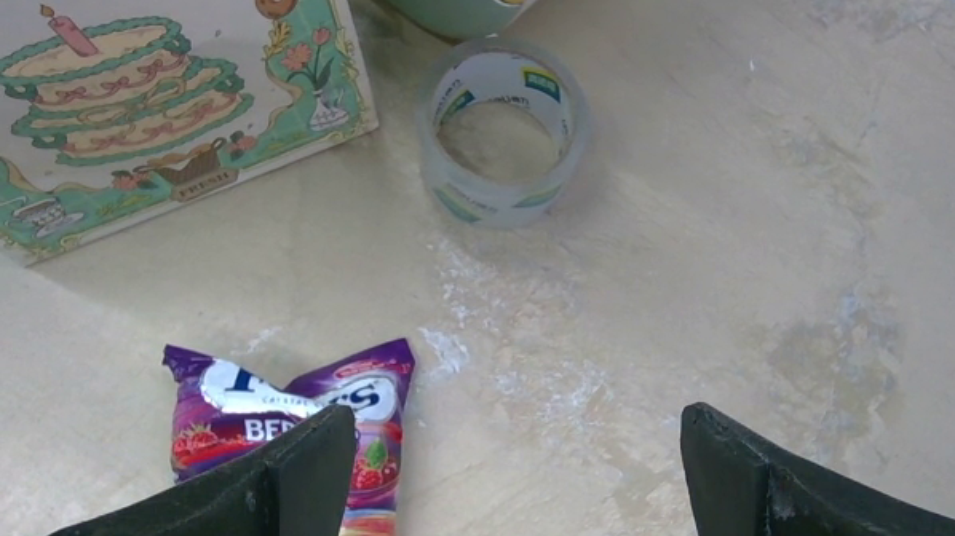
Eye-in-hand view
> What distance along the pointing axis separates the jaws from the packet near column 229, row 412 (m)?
~0.08 m.
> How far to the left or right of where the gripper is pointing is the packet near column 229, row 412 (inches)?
Left by 5 in.
